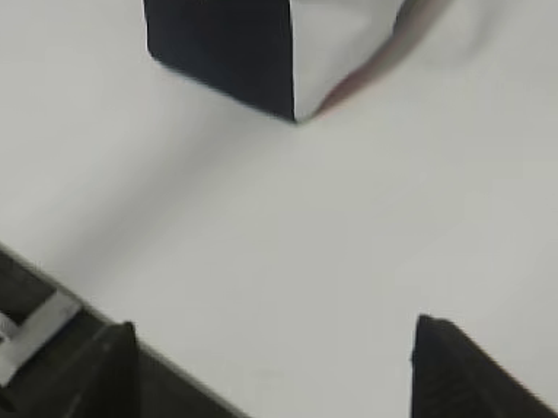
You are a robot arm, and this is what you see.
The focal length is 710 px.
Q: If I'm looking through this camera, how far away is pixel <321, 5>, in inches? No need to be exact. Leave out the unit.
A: 17
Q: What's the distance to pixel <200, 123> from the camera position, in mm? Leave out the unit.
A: 507
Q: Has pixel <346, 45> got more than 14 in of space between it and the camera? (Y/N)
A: Y
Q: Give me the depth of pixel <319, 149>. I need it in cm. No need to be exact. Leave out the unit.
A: 48
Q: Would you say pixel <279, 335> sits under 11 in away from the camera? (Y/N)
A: N
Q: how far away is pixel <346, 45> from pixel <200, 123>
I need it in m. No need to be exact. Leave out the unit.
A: 0.12
